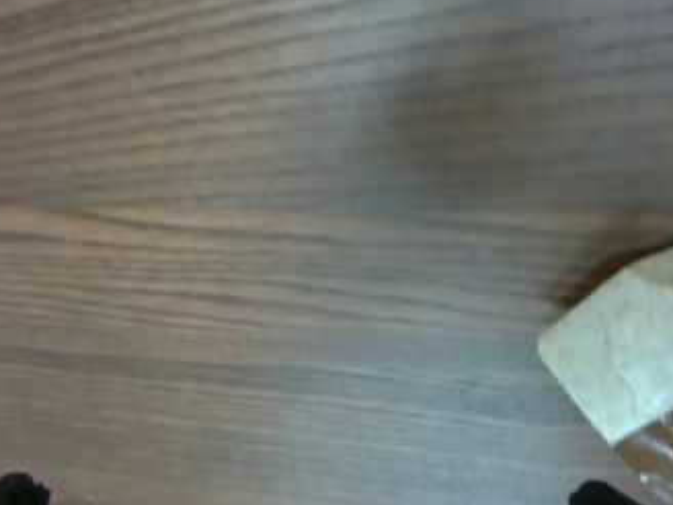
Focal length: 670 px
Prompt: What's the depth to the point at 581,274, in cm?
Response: about 25.0 centimetres

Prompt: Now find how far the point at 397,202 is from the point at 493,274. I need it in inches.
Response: about 1.8 inches

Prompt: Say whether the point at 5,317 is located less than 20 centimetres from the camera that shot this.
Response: nope

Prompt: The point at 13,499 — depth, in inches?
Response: about 3.3 inches

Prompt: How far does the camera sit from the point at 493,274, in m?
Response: about 0.258 metres

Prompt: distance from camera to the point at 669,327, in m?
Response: about 0.213 metres

